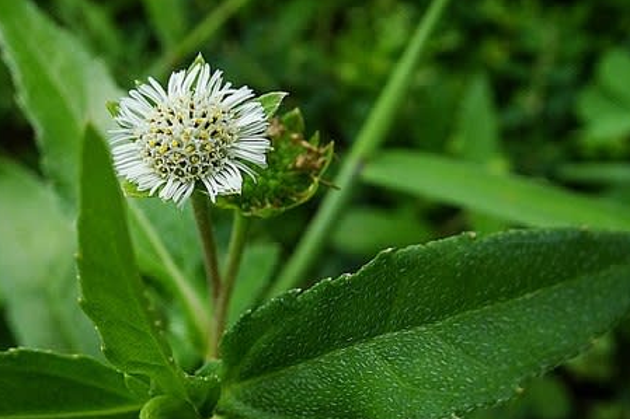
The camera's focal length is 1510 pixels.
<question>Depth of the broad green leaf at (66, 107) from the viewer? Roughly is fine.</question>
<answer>Estimated at 102 millimeters.</answer>
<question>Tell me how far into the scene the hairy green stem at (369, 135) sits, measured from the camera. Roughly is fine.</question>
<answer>Roughly 112 millimeters.</answer>
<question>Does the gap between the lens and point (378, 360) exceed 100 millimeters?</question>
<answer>No</answer>
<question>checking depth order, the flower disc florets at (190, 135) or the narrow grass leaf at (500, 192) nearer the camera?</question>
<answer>Pretty sure it's the flower disc florets.</answer>
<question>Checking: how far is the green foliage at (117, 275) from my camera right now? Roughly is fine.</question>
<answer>I'd say 80 millimeters.</answer>
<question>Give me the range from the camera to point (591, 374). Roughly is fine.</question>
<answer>Approximately 136 millimeters.</answer>
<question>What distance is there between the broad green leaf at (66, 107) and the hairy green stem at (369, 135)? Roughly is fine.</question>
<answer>Just about 23 millimeters.</answer>
